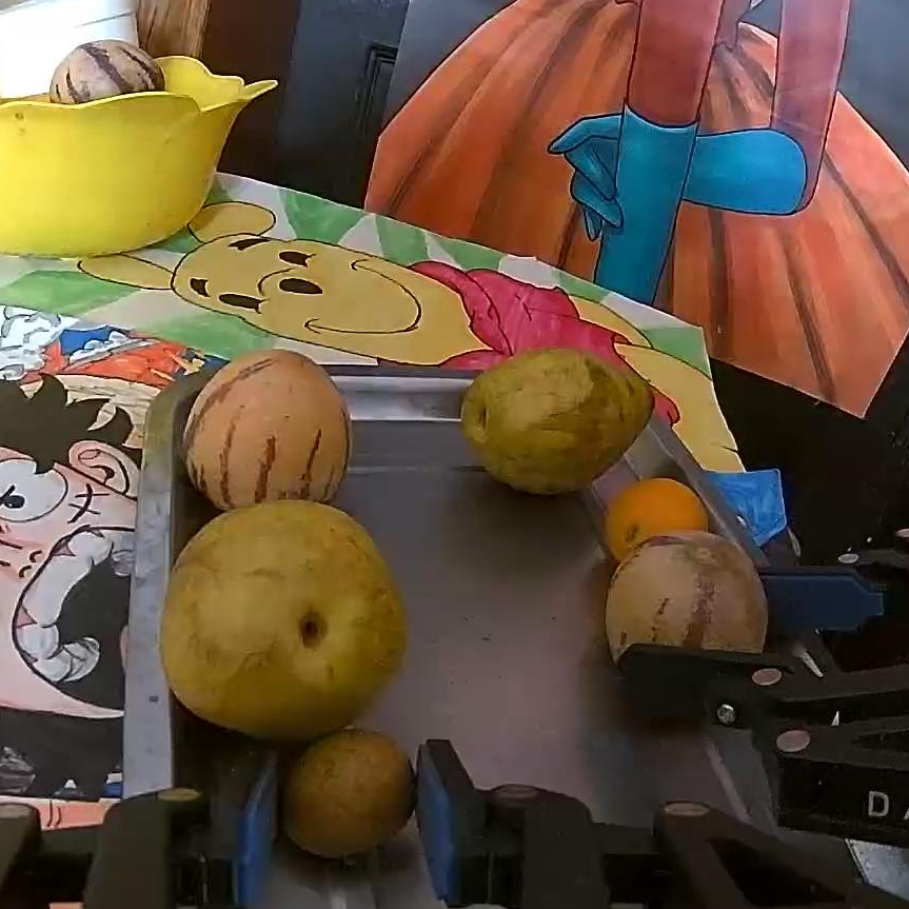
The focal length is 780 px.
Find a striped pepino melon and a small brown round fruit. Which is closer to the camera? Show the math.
Striped pepino melon: at (267, 429), depth ≈ 22.0 cm
Small brown round fruit: at (348, 792), depth ≈ 14.5 cm
Depths: 14.5 < 22.0
Closer: small brown round fruit
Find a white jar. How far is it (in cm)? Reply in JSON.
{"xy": [61, 37], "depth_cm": 28.9}
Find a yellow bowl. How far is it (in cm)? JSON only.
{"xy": [66, 169], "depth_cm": 31.5}
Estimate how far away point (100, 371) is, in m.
0.298
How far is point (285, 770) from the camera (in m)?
0.155
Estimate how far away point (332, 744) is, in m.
0.152
